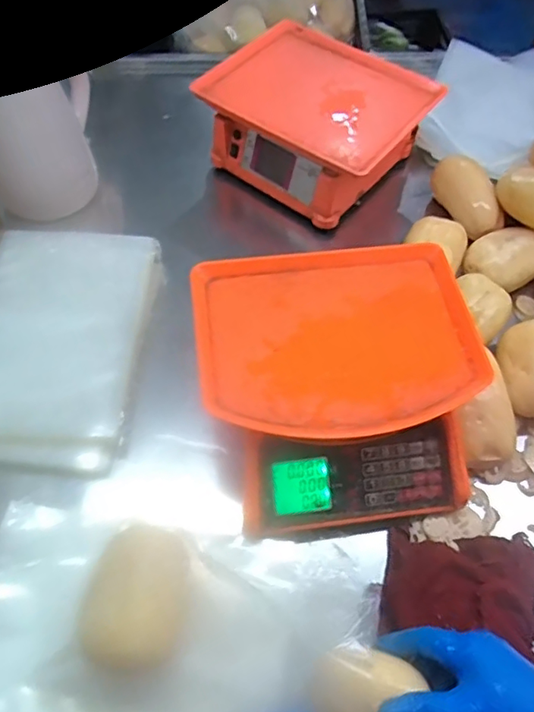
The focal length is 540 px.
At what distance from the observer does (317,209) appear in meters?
0.76

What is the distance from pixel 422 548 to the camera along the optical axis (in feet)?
1.81

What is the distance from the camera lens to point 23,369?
62.5cm

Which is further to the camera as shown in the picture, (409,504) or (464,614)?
(409,504)

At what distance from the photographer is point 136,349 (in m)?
0.66

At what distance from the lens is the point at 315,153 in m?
0.70

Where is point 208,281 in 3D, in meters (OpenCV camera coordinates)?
(-0.063, -0.081, 0.583)

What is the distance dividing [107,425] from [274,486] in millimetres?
206

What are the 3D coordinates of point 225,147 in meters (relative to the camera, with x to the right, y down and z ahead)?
(-0.062, -0.310, 0.805)

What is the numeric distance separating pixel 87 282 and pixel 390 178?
488 millimetres

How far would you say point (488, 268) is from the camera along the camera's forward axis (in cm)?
68.7

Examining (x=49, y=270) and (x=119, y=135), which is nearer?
(x=49, y=270)

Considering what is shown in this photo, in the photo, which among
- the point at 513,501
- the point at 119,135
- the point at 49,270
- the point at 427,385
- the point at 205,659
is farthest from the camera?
the point at 119,135

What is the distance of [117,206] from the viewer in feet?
3.17

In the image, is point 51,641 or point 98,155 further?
point 98,155

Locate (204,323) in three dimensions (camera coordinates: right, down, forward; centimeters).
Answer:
(-6.5, -3.3, 55.8)

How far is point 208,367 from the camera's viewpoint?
0.54m

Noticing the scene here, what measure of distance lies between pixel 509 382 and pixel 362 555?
257mm

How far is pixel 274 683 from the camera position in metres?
0.47

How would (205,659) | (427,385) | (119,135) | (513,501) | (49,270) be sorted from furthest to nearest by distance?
(119,135) → (49,270) → (513,501) → (427,385) → (205,659)

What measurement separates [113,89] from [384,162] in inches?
21.08

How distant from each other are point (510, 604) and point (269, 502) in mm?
246

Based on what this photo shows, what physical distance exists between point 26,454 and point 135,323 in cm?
19.7
